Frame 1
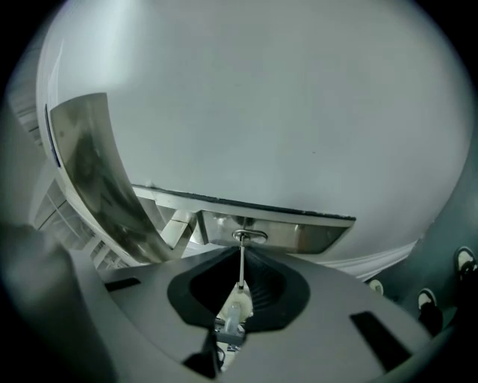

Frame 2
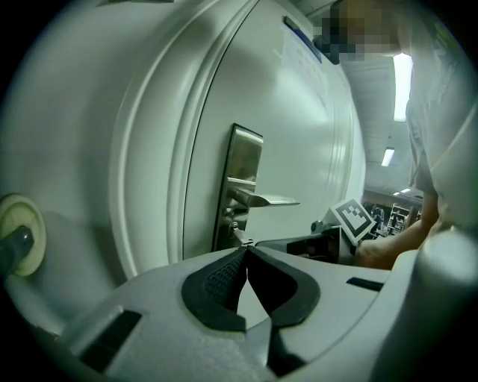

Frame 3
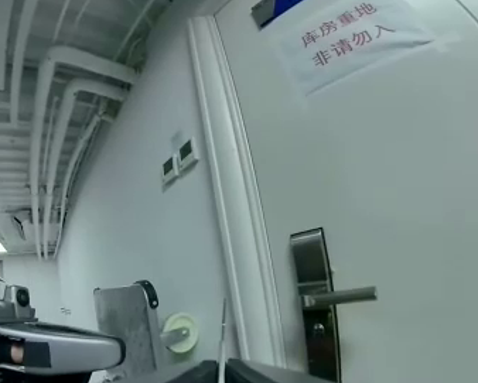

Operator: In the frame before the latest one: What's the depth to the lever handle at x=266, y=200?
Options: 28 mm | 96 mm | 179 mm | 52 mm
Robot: 179 mm
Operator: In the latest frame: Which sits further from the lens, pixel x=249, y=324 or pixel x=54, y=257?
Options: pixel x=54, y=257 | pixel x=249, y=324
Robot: pixel x=54, y=257
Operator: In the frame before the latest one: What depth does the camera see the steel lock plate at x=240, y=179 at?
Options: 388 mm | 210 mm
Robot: 210 mm
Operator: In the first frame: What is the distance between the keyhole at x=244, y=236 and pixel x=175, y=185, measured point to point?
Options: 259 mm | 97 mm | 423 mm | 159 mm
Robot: 97 mm
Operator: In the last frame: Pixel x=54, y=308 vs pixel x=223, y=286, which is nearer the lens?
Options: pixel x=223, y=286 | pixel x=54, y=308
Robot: pixel x=223, y=286
